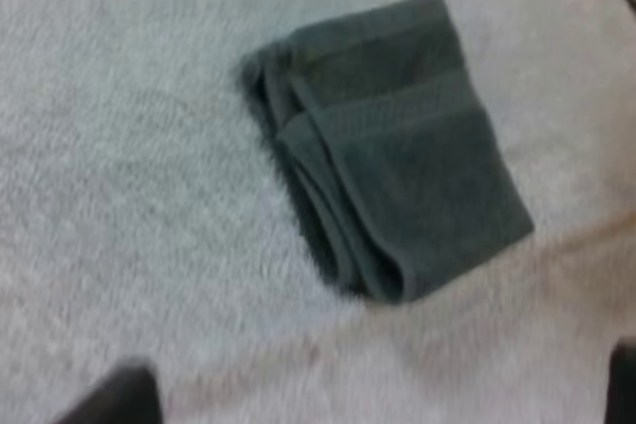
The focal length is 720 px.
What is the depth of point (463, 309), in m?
0.383
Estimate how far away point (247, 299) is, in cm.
31.3
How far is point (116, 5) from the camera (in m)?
0.336
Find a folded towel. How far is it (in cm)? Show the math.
Pixel: (387, 144)
Edge pixels: (336, 18), (442, 285)
Apparent span = √((442 − 336)² + (285 − 18)²) = 287 px
Real span ≈ 15.1 cm
Distance = focal length × real span / apparent span = 720 × 15.1 / 287 = 37.9 cm
